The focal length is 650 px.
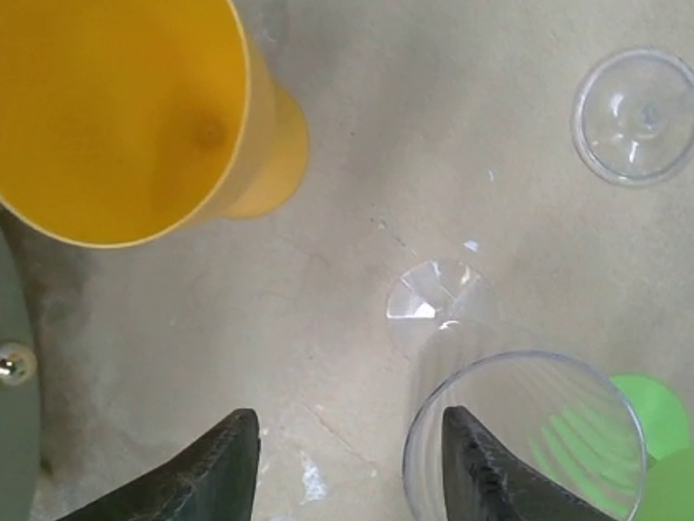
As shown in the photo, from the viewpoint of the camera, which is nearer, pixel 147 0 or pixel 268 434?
pixel 147 0

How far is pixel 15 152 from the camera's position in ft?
0.630

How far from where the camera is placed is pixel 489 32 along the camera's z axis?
0.329m

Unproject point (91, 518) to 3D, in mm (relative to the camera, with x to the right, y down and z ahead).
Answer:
(-34, 35, 85)

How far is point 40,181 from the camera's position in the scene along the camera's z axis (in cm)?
19.5

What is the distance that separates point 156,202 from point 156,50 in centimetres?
5.2

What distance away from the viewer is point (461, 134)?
1.095 feet

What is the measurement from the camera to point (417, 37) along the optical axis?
0.332 m

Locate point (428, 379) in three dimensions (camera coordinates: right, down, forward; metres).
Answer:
(0.045, 0.065, 0.344)

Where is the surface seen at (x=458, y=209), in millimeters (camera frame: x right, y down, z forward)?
(58, -26, 337)

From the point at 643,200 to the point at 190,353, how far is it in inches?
9.99

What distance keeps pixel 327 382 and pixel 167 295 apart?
0.097m

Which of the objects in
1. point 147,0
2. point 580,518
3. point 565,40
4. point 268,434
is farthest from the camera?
point 268,434

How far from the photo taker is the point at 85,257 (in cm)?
34.8

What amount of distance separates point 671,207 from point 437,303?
0.133 meters

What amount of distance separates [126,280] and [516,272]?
0.207 m

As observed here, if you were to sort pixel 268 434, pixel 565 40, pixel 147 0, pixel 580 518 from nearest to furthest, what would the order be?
1. pixel 580 518
2. pixel 147 0
3. pixel 565 40
4. pixel 268 434

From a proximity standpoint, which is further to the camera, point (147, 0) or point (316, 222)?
point (316, 222)

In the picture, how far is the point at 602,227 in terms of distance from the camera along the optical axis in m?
0.333

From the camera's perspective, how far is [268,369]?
34.8 centimetres

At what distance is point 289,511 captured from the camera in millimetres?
353

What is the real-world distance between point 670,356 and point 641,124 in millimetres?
124

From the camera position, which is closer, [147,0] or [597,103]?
[147,0]
